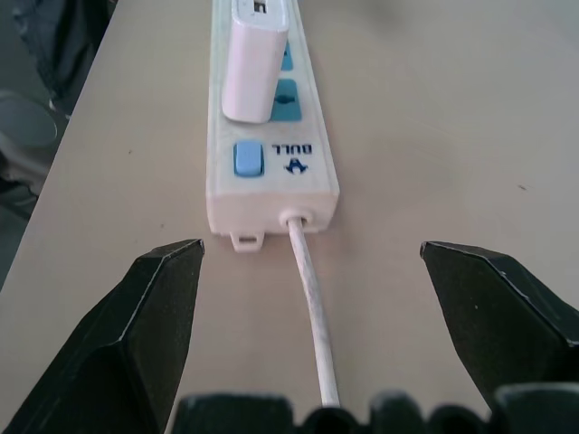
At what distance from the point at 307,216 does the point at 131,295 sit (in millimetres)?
101

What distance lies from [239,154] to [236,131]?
0.017 meters

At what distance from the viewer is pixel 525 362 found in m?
0.064

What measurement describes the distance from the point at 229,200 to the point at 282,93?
7.1cm

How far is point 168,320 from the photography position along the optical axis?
0.235 feet

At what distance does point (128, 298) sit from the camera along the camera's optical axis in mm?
65

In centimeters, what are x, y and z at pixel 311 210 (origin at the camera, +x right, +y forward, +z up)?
(1.2, 15.8, 0.3)

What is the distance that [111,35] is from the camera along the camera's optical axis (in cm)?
26.2

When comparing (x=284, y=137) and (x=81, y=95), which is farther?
(x=81, y=95)

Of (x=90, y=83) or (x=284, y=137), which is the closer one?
(x=284, y=137)

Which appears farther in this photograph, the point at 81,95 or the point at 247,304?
the point at 81,95

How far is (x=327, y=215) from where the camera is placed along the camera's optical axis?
16.0cm

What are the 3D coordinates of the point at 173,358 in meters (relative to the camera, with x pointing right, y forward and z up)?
(-0.023, 0.073, -0.029)

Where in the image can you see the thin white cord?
[314,312]

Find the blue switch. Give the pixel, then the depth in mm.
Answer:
(247, 158), 154 mm

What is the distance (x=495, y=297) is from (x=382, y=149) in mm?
164

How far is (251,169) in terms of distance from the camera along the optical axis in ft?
0.497

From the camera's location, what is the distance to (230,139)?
6.42 inches

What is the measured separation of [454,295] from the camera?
0.086 m
